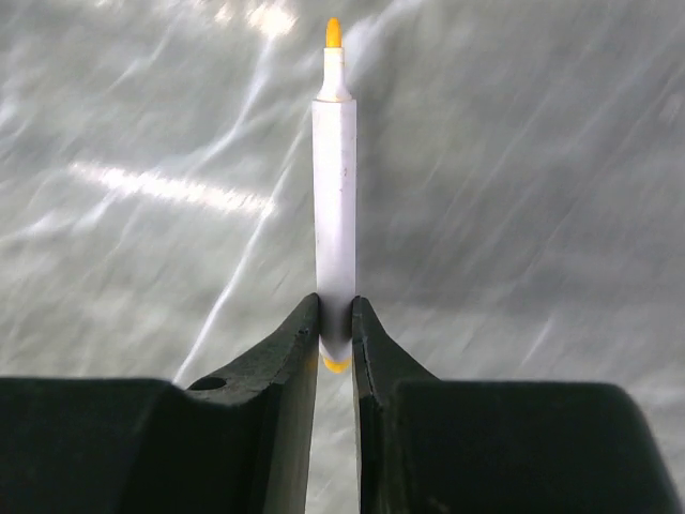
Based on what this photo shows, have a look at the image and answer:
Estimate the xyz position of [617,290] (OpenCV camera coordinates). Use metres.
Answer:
(0.105, 0.014, 0.164)

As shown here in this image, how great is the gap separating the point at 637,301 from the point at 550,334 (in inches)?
1.38

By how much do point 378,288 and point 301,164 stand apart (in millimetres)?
58

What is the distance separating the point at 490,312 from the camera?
0.566 feet

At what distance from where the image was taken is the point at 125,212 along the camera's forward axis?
0.545 ft

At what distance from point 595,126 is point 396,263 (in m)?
0.083

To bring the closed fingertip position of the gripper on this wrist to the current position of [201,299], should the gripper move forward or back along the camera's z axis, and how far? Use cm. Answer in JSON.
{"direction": "forward", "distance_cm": 3.1}

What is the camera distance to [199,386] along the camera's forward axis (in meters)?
0.073

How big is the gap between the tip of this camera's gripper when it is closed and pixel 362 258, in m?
0.026

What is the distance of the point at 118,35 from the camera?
13.9cm

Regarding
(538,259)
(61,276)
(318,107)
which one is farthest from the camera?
(61,276)

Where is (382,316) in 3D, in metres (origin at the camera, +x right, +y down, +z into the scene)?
(0.014, 0.026, 0.177)

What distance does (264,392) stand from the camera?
0.221 ft

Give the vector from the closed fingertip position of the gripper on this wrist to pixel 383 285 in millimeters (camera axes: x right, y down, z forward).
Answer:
(19, -6, 22)

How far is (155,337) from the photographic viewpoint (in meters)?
0.191

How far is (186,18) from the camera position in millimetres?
135

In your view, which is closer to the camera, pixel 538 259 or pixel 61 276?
pixel 538 259

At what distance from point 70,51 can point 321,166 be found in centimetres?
10.0

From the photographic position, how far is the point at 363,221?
0.525 feet

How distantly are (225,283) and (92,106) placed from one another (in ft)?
0.266

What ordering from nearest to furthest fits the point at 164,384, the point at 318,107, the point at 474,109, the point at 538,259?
the point at 164,384
the point at 318,107
the point at 474,109
the point at 538,259

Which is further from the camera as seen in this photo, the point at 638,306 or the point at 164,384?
the point at 638,306

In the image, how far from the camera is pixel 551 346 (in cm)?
17.7

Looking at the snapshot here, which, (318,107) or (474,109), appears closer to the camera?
(318,107)

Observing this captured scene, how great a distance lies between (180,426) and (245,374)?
0.141ft

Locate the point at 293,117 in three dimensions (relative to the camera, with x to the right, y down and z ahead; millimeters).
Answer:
(-20, -48, 146)

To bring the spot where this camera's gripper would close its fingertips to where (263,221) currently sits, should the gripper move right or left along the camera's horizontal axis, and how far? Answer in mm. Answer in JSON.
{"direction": "left", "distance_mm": 28}
